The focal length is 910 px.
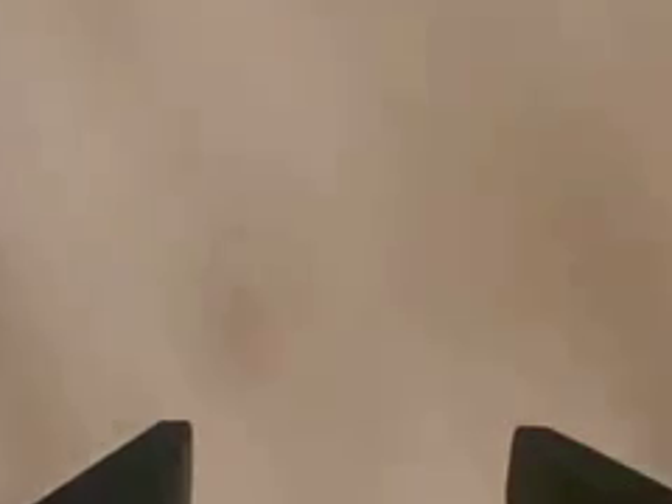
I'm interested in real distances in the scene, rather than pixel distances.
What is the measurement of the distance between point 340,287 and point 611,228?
58 mm

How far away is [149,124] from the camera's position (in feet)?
0.67

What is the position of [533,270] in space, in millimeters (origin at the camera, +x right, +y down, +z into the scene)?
(41, 4, 196)

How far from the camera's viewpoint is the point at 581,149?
193mm

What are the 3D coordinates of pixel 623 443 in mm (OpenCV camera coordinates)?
(61, 41, 198)

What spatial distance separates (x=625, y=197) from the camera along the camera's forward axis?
19.3 cm

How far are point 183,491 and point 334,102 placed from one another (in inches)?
4.67

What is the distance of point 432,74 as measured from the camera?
7.67 inches

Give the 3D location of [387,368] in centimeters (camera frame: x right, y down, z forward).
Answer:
(1.1, 2.6, 20.2)

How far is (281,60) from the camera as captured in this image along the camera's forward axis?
19.8 cm

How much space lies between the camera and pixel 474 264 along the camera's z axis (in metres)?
0.20

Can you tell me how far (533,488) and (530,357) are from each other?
10.3 centimetres

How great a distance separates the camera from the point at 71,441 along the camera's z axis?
0.21 meters

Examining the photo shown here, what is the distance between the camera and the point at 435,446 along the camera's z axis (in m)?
0.20

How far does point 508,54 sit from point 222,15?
61 millimetres

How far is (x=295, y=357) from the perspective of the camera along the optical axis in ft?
0.67

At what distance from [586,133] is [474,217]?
0.092 feet

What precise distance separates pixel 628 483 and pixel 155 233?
0.14 metres
